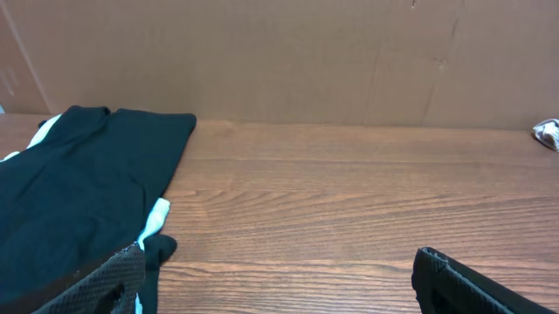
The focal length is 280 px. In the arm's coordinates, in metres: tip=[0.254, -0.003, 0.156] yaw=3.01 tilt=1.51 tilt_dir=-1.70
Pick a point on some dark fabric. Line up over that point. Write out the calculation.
Dark fabric: pixel (84, 182)
Where the gripper would land: below the image
Error right in the image ~ -0.230 m
Error up in the image ~ 0.214 m
Image right, in the arm's axes = (cos(yaw), sin(yaw)) = (cos(3.01), sin(3.01)) = (-0.991, 0.131)
Image up, in the arm's axes = (-sin(yaw), cos(yaw)) = (-0.131, -0.991)
Move = error right * image right + error up * image up = -0.230 * (-0.991, 0.131) + 0.214 * (-0.131, -0.991) = (0.200, -0.242) m
New position = tip + move = (0.254, -0.003) + (0.200, -0.242) = (0.454, -0.245) m
Length of the move = sqrt(0.200**2 + (-0.242)**2) = 0.314 m
Lined up before moving (within 0.02 m)? 0.314 >= 0.02, so no
